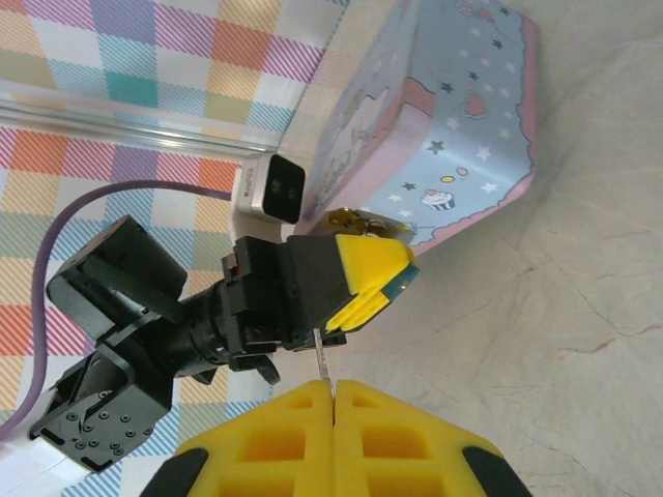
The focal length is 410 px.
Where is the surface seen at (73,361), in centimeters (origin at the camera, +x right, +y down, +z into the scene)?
(-45.6, 20.1, 72.5)

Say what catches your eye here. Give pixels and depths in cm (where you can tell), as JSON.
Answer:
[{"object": "thin silver key", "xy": [322, 362]}, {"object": "pale blue cartoon-printed tin", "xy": [455, 124], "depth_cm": 18.1}, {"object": "small brassy padlock", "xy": [357, 220], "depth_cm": 24.3}]

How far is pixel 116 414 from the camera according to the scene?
271 mm

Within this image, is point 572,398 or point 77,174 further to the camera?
point 77,174

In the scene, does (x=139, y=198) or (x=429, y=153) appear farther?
(x=139, y=198)

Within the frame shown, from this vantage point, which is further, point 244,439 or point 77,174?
point 77,174

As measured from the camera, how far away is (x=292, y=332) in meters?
0.237

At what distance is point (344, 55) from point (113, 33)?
1.261 ft

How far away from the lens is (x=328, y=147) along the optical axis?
29.1 cm

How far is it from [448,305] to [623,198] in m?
0.136

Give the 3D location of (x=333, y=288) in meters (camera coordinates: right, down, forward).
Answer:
(0.003, 0.021, 0.221)

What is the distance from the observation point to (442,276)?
30.1cm

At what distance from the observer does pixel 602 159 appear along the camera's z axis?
0.627 ft

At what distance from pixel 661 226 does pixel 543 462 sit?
0.128m

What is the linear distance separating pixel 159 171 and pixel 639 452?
913mm

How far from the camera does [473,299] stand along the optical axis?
0.875 feet

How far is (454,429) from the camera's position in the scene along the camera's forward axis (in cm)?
6.9

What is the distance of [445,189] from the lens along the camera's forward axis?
0.204m
